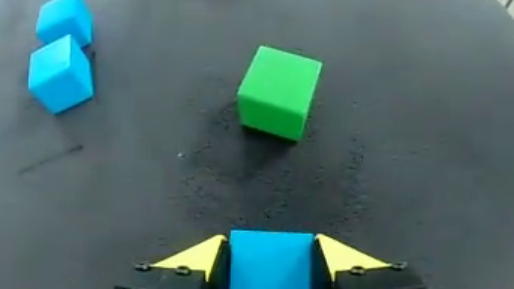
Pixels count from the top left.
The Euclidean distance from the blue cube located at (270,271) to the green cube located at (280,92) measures 74mm.
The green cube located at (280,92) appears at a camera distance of 136mm.
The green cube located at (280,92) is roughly 31mm across.
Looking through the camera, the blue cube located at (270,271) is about 101mm away.
